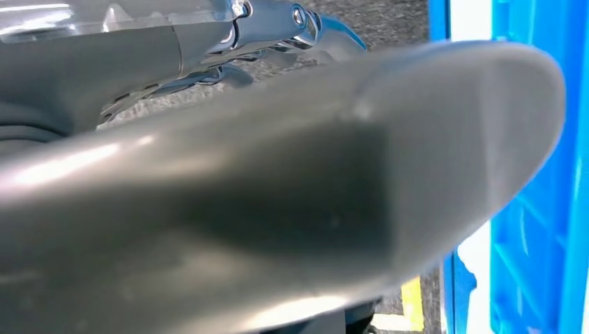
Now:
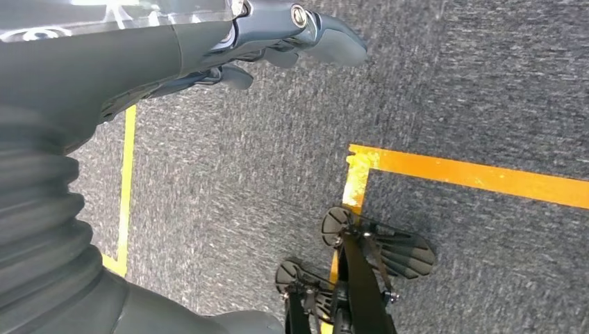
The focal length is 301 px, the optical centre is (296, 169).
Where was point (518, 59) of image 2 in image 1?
out of view
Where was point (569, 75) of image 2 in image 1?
out of view
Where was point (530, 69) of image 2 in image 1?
out of view
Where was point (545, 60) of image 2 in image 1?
out of view
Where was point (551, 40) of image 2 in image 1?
out of view
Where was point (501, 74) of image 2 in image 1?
out of view
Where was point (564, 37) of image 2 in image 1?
out of view
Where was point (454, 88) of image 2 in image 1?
out of view
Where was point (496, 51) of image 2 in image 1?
out of view
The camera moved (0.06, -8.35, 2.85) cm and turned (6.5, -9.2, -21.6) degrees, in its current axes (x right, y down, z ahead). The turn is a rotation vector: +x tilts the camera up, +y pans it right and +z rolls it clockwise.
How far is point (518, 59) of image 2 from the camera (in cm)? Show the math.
Same point in image 1: out of view, so can't triangulate
Estimated depth ≈ 49.1 cm
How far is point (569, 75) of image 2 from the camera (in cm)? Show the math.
Same point in image 1: out of view, so can't triangulate
Estimated depth ≈ 46.7 cm
